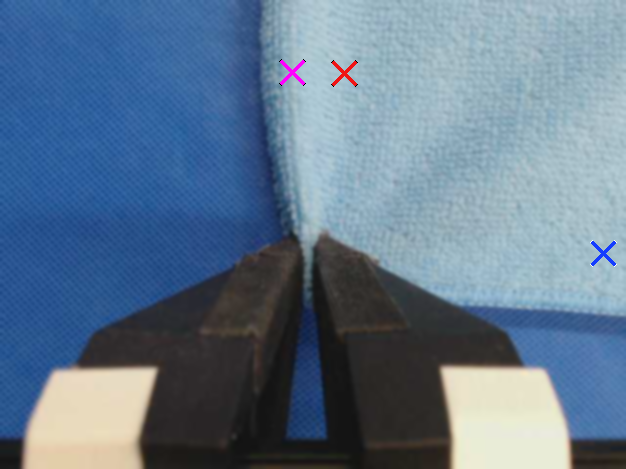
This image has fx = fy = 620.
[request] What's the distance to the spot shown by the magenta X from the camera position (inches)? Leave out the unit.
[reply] 5.9
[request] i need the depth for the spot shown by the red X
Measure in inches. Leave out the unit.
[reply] 6.2
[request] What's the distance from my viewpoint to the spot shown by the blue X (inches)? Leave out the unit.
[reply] 6.2
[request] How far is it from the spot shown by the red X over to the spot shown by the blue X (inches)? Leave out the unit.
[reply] 3.1
